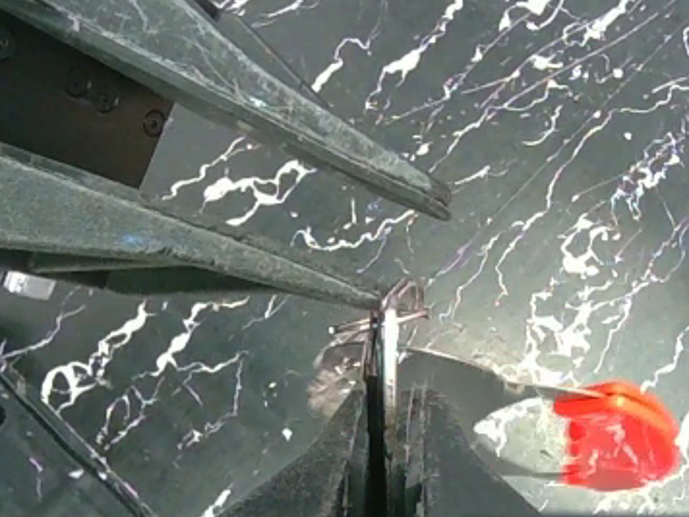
What's the depth to point (184, 138) (m)? Just the number. Answer: 0.568
How far does point (184, 138) sit from point (39, 64) (m)? Just the number. Answer: 0.414
Is point (550, 30) at a shallower depth than point (430, 486)? Write 1 for yes and 0 for no. Answer: 0
Point (455, 10) is how far from the camera (m)? Just the number. Answer: 0.571
Work out how far point (413, 237) is from the camera's viewpoint. Report lengths in m. Just the number. Answer: 0.530
